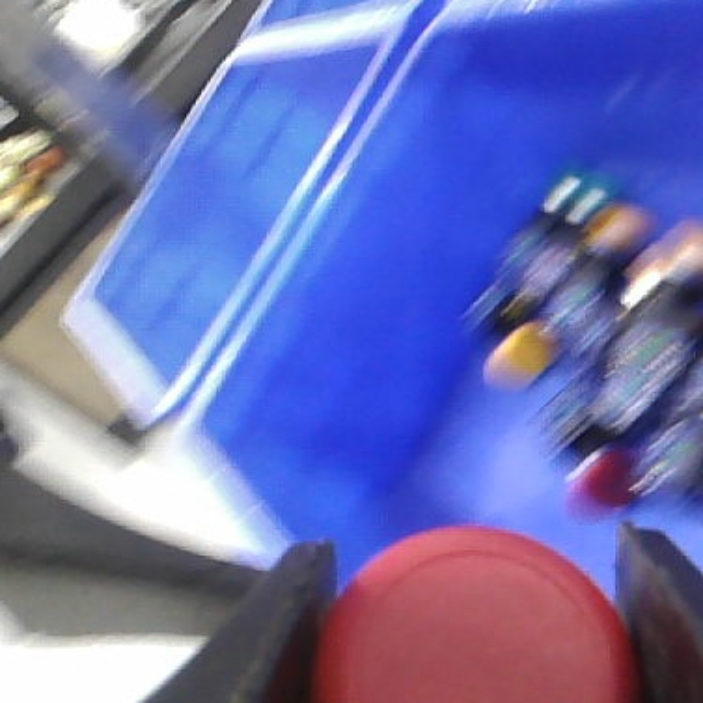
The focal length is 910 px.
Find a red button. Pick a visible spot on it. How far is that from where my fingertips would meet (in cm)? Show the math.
Where the fingertips would meet: at (476, 605), depth ~ 11.7 cm
Red button: at (478, 675), depth ~ 9.2 cm
Forward = object depth - fingertip depth = 9.2 - 11.7 = -2.5 cm
Right of the fingertips ~ 0.0 cm
Down from the fingertips ~ 0.0 cm
Distance = sqrt(forward**2 + right**2 + down**2) = sqrt((-2.5)**2 + 0.0**2 + 0.0**2) = 2.5 cm
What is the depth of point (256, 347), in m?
0.585
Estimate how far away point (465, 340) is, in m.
0.670
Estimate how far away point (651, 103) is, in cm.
55.2
